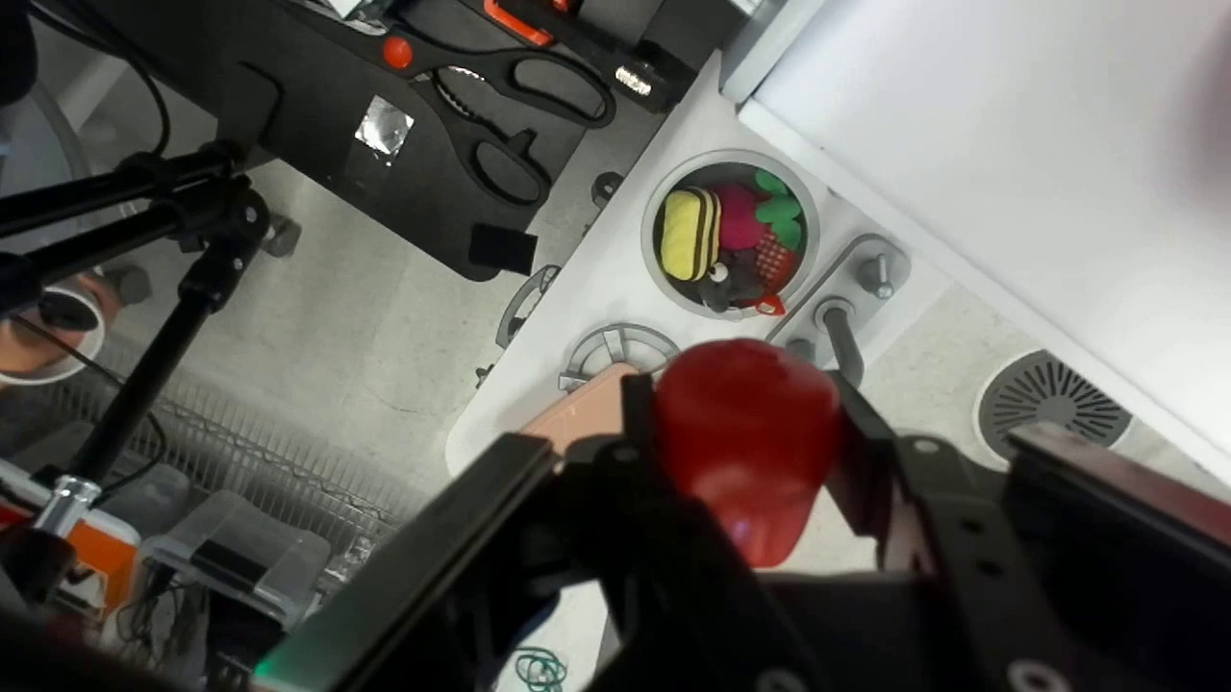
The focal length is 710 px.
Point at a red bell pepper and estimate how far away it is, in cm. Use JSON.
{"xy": [749, 471], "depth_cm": 14.0}
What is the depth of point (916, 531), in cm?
10.1
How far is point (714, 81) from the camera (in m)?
0.60
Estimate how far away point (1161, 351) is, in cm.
26.3
